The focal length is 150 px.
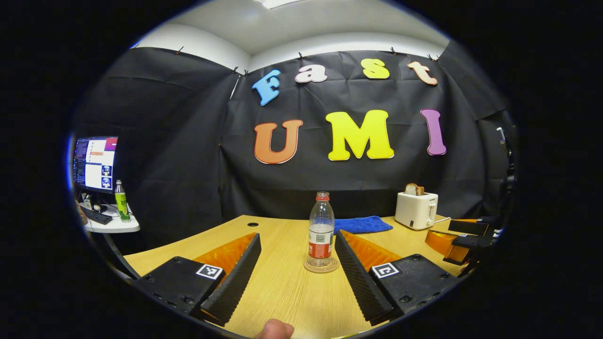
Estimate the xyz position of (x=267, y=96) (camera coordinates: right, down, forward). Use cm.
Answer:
(-22.4, -60.5, 90.8)

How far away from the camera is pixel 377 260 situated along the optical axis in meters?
0.08

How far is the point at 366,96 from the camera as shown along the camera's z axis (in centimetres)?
70.8

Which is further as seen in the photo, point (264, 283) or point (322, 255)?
point (322, 255)

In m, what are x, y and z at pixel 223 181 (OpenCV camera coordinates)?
(-0.475, 0.055, 0.849)

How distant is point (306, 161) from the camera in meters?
0.74

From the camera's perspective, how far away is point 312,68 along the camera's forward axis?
2.733 feet

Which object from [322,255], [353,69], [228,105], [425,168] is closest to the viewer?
[322,255]

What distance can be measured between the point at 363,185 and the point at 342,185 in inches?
4.22

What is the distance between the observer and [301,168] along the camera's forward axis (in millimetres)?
746

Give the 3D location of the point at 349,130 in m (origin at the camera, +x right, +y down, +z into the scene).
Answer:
(0.250, -0.249, 0.710)

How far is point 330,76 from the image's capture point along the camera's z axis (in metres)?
0.79

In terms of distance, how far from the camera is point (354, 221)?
556 mm

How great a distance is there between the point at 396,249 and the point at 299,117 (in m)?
0.82

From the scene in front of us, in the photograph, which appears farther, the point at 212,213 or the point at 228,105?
the point at 228,105

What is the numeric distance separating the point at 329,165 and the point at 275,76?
890 mm

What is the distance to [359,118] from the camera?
0.70m

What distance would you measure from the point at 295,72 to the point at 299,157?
763 mm

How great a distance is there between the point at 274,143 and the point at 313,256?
67.1 cm

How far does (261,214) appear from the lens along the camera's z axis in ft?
2.63

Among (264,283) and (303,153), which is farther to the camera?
(303,153)

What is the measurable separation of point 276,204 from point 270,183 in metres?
0.13

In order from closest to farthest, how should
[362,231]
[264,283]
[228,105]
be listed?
[264,283] < [362,231] < [228,105]
